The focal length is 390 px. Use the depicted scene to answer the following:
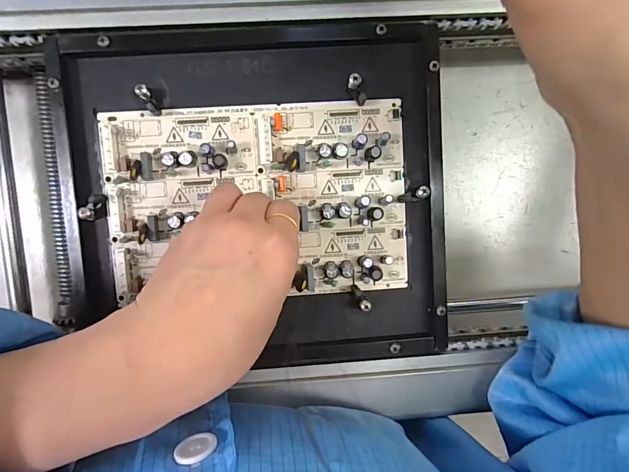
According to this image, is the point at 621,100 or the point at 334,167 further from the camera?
the point at 334,167

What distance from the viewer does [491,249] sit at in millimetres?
398

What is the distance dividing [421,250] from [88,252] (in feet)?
0.78

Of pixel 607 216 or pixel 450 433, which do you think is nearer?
pixel 607 216

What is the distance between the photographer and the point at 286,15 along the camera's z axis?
261mm

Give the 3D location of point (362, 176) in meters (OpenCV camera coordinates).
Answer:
(0.035, -0.043, 0.281)

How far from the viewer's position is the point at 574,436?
0.21 m

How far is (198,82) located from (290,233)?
14.5cm

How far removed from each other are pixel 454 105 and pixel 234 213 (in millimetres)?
283

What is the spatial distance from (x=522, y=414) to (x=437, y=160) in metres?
0.18

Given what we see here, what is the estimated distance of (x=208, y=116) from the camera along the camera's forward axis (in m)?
0.27

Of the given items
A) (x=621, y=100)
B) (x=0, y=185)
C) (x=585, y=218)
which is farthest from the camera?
(x=0, y=185)

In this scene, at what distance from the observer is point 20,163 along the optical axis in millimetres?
372

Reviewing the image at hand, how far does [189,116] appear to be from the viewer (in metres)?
0.27

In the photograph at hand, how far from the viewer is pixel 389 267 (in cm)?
28.9

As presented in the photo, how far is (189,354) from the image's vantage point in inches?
6.85

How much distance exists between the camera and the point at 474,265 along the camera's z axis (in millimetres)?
398

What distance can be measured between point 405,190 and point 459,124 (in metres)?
0.15

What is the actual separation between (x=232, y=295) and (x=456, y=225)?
286 mm

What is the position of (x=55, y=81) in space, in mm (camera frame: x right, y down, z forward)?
(-169, -101, 254)

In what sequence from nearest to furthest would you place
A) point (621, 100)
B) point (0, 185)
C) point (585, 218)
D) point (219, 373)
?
point (621, 100) → point (219, 373) → point (585, 218) → point (0, 185)

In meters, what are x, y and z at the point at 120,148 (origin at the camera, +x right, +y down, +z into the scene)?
(-0.135, -0.061, 0.270)
